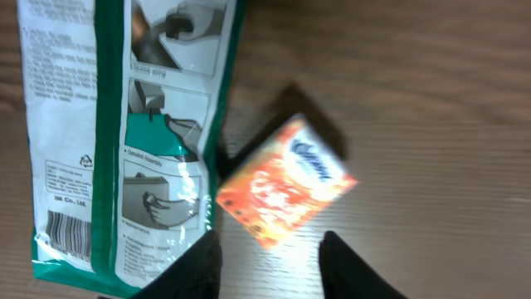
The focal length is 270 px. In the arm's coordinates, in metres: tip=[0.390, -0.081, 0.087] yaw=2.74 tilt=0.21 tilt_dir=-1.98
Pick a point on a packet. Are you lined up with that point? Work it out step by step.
Packet: at (292, 178)
Spot straight below the gripper: (265, 181)
Error right in the picture ~ 0.015 m
Error up in the picture ~ 0.002 m
Picture right, in the arm's axes = (cos(yaw), sin(yaw)) = (cos(2.74), sin(2.74)) = (-0.920, 0.391)
Picture up, in the arm's axes = (-sin(yaw), cos(yaw)) = (-0.391, -0.920)
Move = error right * picture right + error up * picture up = 0.015 * (-0.920, 0.391) + 0.002 * (-0.391, -0.920) = (-0.015, 0.004) m
Goal = tip + move = (0.390, -0.081) + (-0.015, 0.004) = (0.375, -0.077) m
Distance to move = sqrt((-0.015)**2 + 0.004**2) = 0.016 m
Lined up (within 0.02 m)? 0.016 < 0.02, so yes
